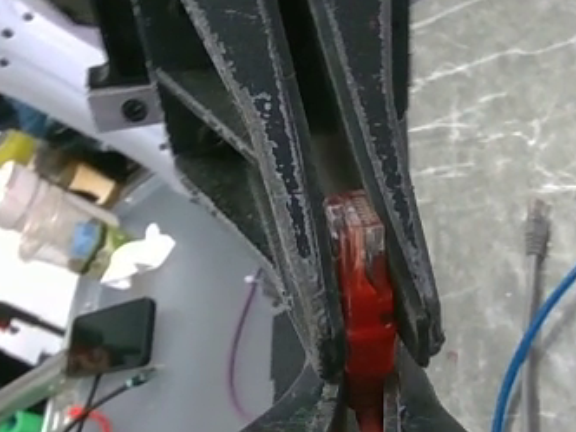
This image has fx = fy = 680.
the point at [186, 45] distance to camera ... 153 millimeters.
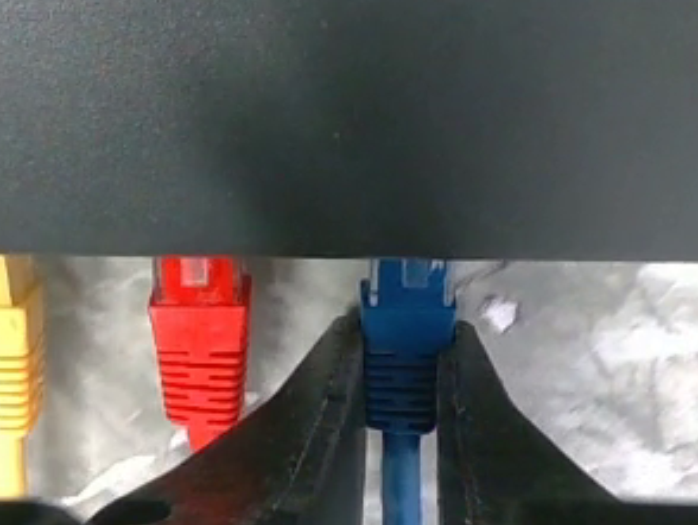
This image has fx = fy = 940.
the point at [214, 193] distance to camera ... 113 millimeters.
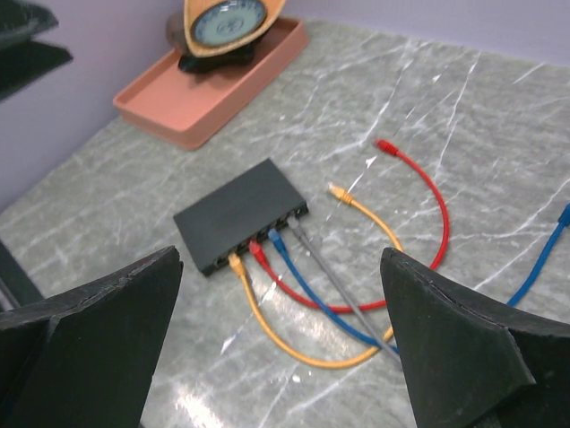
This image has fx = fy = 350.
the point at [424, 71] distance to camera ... 567 millimeters.
